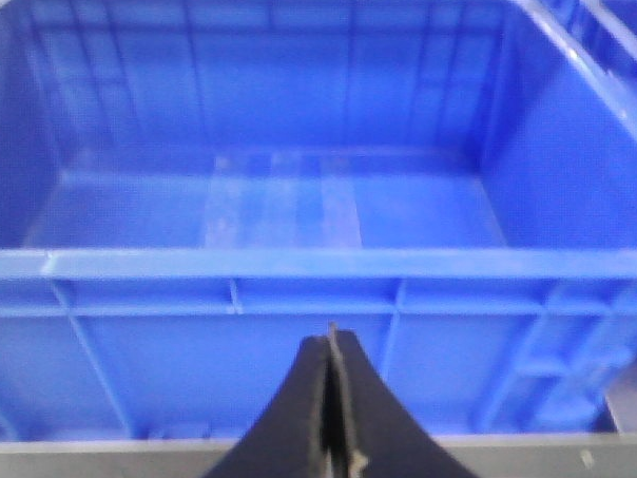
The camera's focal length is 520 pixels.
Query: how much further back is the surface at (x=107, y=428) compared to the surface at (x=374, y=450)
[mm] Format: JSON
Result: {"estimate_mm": 217}
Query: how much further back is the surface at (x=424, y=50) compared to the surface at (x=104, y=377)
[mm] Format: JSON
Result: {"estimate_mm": 211}
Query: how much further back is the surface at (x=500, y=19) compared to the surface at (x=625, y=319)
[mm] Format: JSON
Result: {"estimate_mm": 206}
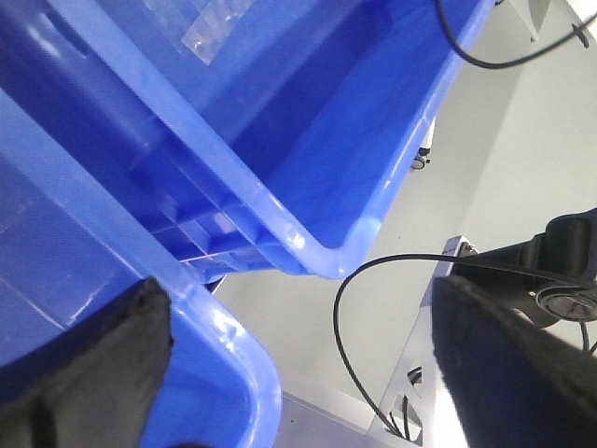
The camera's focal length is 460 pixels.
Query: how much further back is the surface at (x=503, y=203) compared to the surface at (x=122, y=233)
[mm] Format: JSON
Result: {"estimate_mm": 1825}
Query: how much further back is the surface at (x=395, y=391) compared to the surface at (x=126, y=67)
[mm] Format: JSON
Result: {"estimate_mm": 403}
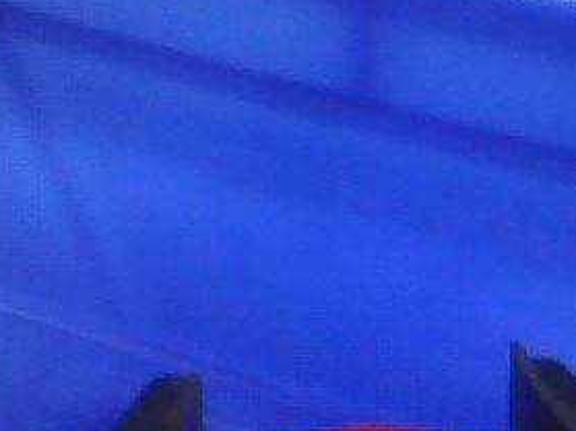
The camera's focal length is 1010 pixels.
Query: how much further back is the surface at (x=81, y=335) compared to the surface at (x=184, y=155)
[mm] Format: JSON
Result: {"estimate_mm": 88}
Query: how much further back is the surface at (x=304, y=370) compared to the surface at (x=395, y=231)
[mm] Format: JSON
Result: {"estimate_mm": 60}
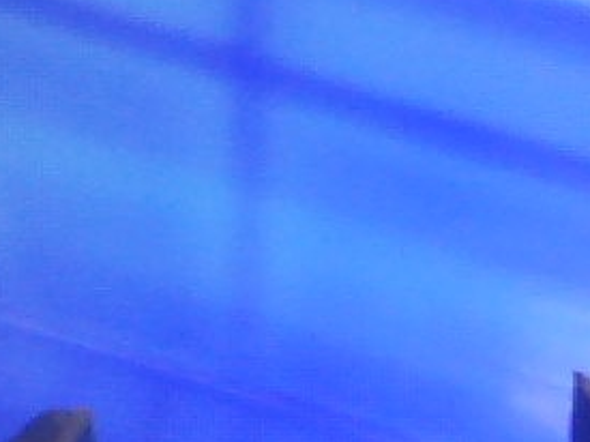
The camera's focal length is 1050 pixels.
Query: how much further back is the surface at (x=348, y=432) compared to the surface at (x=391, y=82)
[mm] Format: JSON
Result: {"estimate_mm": 106}
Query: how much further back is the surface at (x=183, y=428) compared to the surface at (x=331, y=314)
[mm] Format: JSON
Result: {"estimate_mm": 47}
